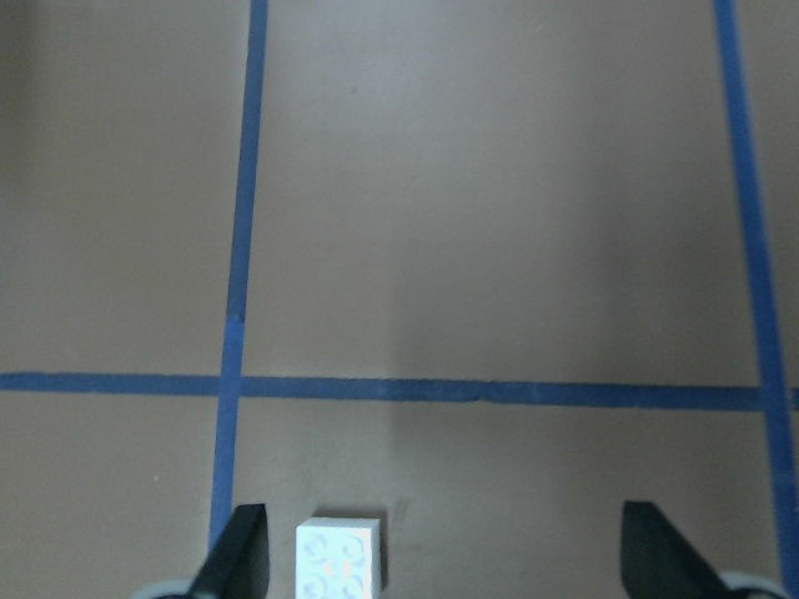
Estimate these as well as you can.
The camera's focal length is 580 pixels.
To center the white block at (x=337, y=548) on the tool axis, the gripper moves 3.9 centimetres to the left and 4.9 centimetres down.
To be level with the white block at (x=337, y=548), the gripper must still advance 6.7 centimetres.
